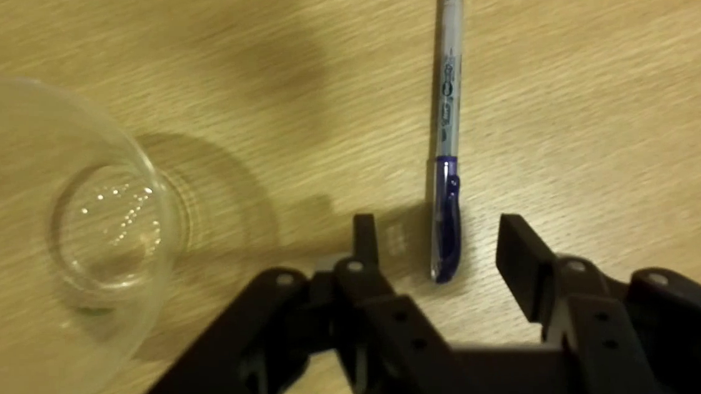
Please compute the straight-line distance between the point at (351, 369) and the point at (265, 388). In millimetres, please. approx 23 mm
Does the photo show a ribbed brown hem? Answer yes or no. No
What distance separates the point at (282, 20) from the camera? In millimetres, please. About 200 mm.
What depth does the camera see the light-wood counter at (605, 92) at? In millimetres, please. If something is missing from the image, reply "absent". About 208 mm.
